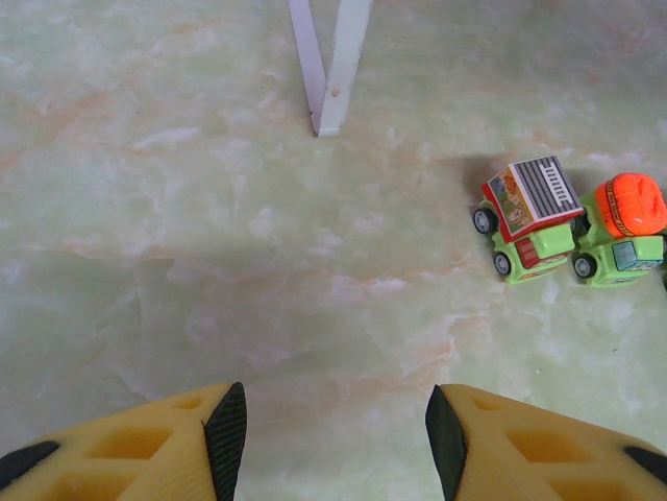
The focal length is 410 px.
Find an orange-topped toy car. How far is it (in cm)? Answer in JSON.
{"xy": [626, 224], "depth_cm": 18.2}
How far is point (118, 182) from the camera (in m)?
0.182
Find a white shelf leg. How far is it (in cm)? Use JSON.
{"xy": [343, 65], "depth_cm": 15.9}
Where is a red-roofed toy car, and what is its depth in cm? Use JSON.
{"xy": [530, 210], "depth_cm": 16.9}
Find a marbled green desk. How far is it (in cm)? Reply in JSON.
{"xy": [156, 210], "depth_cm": 18.1}
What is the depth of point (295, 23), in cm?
22.6
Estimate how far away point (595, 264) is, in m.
0.196
